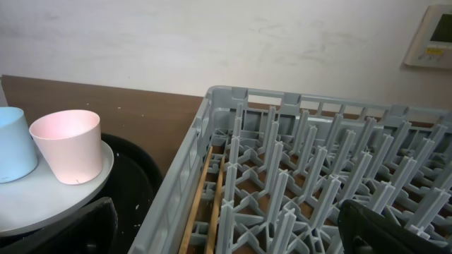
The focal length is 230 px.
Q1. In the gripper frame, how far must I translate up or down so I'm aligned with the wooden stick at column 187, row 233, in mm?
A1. 137 millimeters down

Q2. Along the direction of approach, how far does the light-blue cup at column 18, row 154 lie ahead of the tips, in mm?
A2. 188 millimeters

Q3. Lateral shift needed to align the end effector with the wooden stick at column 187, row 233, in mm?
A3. 40 millimeters to the left

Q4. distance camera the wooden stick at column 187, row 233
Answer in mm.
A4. 248 millimeters

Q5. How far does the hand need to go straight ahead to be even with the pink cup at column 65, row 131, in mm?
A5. 215 millimeters

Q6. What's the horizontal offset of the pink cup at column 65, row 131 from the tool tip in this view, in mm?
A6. 225 millimeters to the left

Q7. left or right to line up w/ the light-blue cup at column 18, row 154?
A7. left

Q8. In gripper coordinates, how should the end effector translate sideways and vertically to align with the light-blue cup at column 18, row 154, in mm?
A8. 278 millimeters to the left / 91 millimeters down

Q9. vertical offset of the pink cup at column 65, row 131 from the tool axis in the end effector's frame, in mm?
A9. 69 millimeters down

